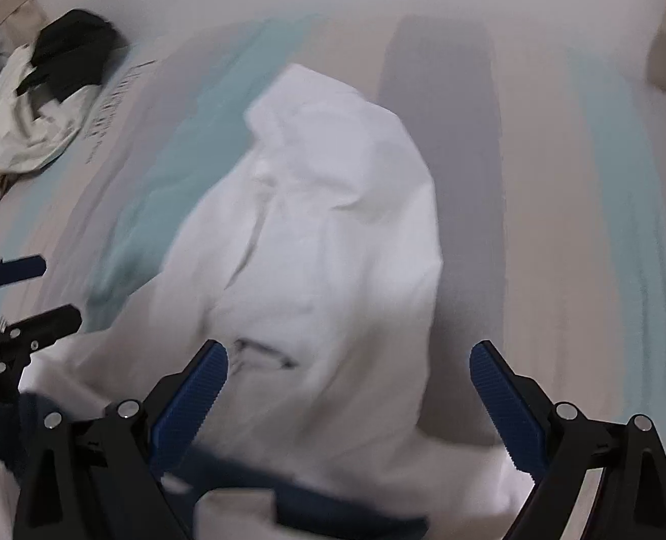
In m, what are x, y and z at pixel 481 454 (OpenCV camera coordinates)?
(0.091, 0.117, 0.158)

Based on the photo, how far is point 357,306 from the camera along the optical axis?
0.225 meters

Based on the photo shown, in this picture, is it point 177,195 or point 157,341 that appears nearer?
point 157,341

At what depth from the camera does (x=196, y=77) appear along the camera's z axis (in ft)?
1.392

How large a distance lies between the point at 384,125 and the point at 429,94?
133mm

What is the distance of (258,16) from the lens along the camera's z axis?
1.552 ft

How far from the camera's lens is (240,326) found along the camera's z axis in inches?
9.71

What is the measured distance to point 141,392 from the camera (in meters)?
0.217

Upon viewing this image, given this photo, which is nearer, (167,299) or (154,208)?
(167,299)

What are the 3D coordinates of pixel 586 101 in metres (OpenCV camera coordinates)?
(0.375, -0.251, 0.303)

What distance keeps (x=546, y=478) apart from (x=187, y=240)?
0.293 metres

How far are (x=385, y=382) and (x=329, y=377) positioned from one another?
1.49 inches

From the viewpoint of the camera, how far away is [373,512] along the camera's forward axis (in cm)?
16.1

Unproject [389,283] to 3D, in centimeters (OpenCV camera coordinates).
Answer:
(4.6, 1.1, 25.4)

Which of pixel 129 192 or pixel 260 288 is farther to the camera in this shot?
pixel 129 192

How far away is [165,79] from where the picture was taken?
17.21 inches

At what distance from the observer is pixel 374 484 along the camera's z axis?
15.8cm

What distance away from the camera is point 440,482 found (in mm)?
153

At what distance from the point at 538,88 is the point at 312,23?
0.394 meters

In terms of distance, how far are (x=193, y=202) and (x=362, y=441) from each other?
0.962ft

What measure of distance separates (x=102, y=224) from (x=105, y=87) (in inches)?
16.74
